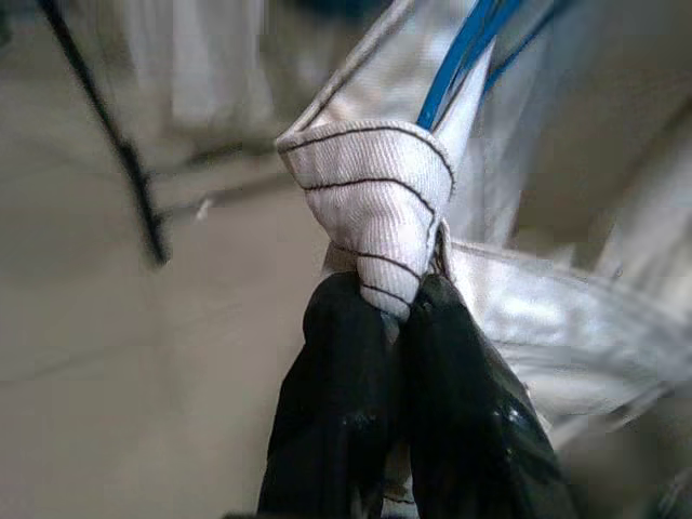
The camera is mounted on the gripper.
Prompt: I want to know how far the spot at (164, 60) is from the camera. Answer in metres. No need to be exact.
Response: The spot at (164, 60) sits about 0.83 metres away.

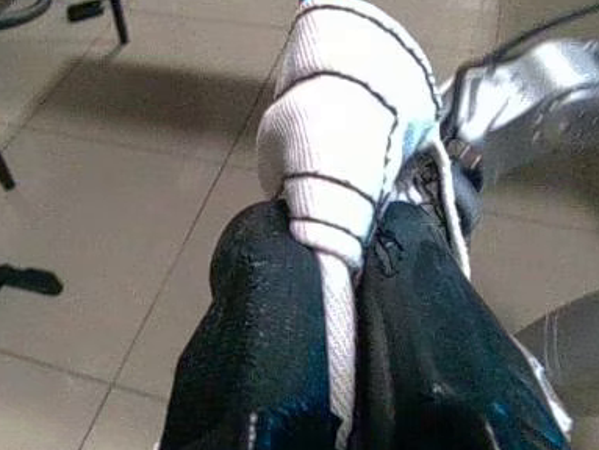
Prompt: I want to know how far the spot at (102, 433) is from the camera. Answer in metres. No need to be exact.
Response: The spot at (102, 433) sits about 1.03 metres away.

